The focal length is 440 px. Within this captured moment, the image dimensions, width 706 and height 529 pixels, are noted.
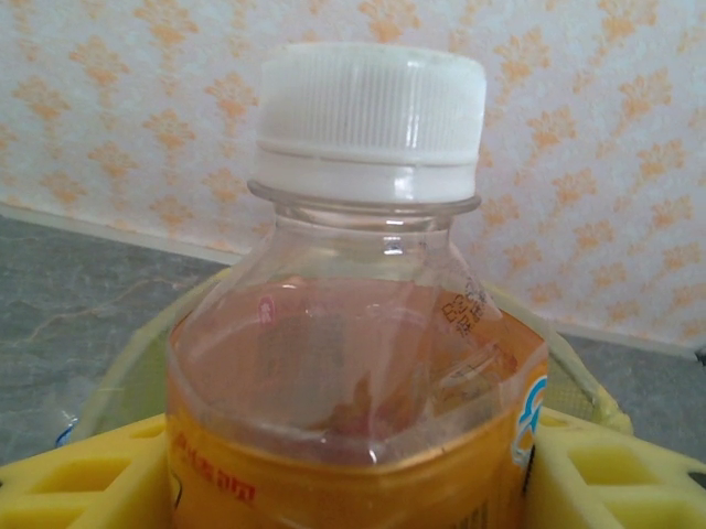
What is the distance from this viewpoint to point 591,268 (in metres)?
0.640

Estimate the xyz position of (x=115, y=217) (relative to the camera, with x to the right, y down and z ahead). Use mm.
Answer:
(-329, -68, 610)

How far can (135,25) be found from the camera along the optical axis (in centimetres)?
43.4

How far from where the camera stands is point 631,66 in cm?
44.0

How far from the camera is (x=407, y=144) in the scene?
0.074m

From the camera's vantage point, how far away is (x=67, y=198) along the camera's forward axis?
1.936 feet

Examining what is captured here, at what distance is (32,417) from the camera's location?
416mm

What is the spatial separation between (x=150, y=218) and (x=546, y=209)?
542mm

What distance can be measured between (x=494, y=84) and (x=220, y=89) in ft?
0.979

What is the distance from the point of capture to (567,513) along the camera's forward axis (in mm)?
58

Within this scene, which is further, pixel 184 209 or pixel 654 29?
pixel 184 209

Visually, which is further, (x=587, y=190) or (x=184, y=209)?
(x=184, y=209)

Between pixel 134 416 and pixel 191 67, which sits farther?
pixel 191 67

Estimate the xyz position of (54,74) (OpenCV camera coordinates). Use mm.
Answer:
(-322, -210, 472)

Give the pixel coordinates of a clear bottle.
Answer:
[364,331]

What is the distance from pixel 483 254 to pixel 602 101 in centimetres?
24.3

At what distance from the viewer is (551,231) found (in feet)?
1.953

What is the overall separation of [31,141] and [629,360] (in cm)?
90.1
